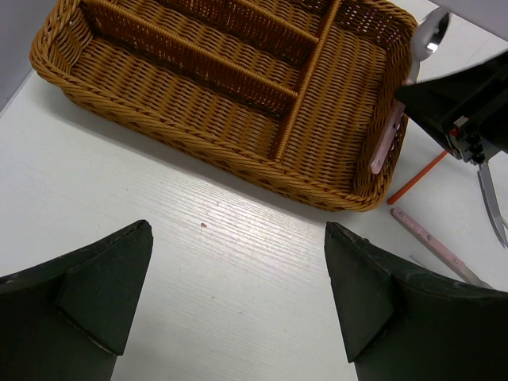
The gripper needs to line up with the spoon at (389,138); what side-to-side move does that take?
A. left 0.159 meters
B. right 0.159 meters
B
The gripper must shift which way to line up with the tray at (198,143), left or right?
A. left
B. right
A
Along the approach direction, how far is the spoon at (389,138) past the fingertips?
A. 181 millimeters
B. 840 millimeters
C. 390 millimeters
A
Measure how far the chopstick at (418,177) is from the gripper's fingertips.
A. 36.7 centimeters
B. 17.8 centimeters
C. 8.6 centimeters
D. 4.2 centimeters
A
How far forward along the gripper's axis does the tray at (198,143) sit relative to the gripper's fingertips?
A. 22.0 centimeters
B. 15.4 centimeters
B
